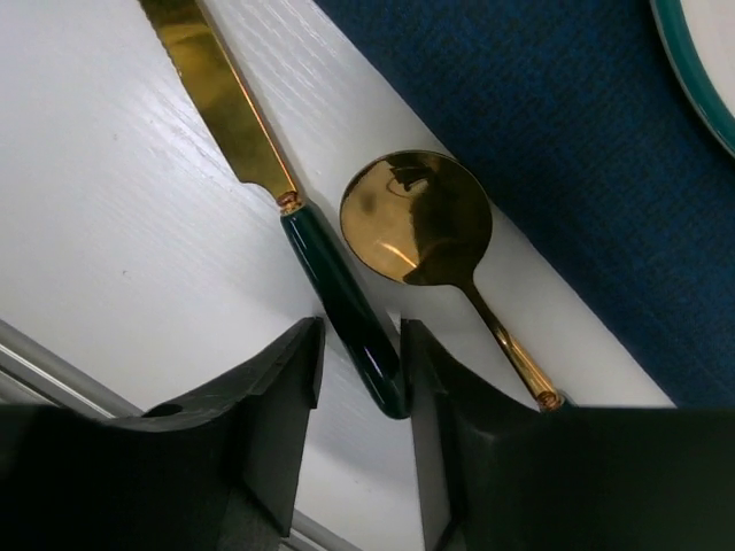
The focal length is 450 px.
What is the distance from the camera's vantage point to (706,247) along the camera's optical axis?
11.8 centimetres

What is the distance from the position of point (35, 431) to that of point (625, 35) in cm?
11.9

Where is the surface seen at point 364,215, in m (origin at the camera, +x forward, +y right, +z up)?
(0.128, -0.004, 0.016)

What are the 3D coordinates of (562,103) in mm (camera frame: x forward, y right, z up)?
(103, 42, 39)

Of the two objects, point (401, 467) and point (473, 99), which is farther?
point (401, 467)

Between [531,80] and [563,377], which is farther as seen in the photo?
[563,377]

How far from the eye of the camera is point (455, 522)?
64 mm

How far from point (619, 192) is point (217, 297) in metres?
0.124

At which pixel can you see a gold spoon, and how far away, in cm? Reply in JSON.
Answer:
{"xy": [414, 218], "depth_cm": 12.7}

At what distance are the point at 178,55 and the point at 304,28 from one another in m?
0.034

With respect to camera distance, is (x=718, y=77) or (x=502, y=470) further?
(x=718, y=77)

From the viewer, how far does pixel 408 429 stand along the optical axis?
16.9cm

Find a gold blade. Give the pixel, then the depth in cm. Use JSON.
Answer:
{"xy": [218, 98], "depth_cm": 12.1}

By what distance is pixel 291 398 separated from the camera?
10.6cm

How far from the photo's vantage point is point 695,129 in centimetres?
10.2

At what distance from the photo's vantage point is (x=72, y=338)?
0.164 metres

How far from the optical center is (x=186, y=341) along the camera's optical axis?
161mm

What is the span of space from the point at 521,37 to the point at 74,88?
0.120 meters

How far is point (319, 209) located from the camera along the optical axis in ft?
0.438
